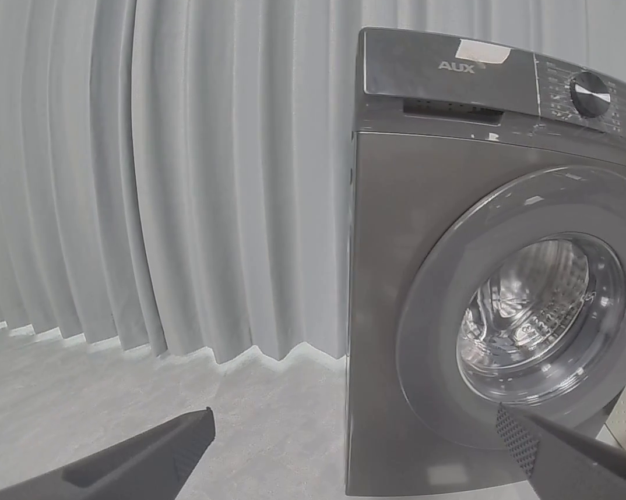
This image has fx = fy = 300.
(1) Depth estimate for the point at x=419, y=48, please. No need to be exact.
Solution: Roughly 29 cm from the viewpoint.
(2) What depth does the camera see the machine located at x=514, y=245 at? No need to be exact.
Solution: 32 cm or so.
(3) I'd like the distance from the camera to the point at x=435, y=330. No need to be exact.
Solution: The camera is 36 cm from the point at x=435, y=330.
